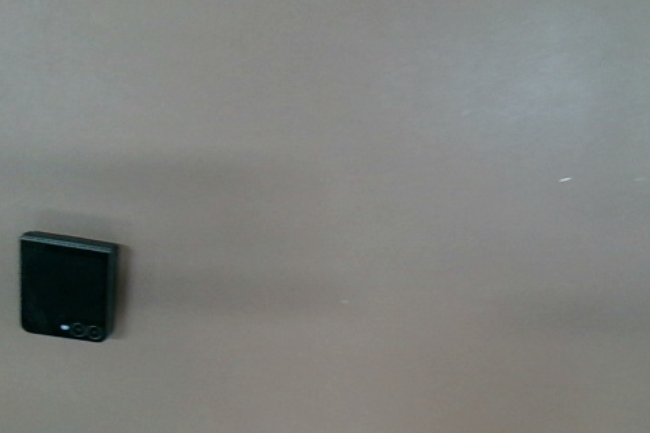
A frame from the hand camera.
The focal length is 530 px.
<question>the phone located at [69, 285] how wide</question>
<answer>7.3 cm, roughly.</answer>
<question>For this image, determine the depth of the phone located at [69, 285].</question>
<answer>About 41.4 cm from the camera.</answer>
